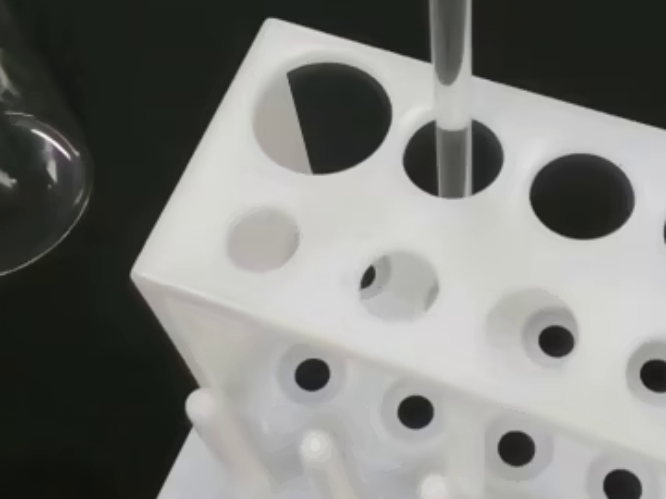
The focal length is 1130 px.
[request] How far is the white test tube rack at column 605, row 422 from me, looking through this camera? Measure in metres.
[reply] It's about 0.208 metres away.
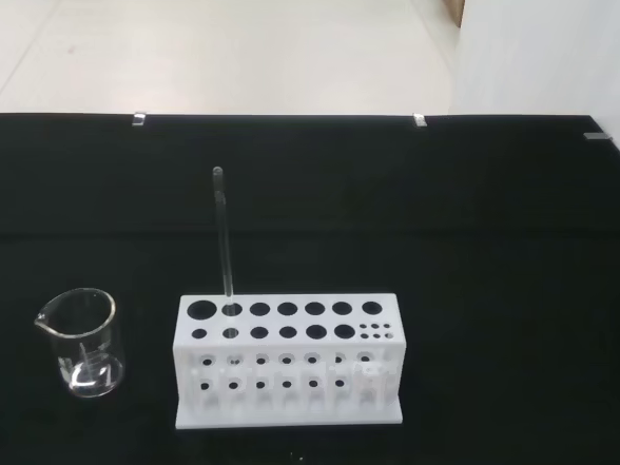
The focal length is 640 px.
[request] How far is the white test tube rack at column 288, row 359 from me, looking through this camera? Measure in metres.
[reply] It's about 0.661 metres away.
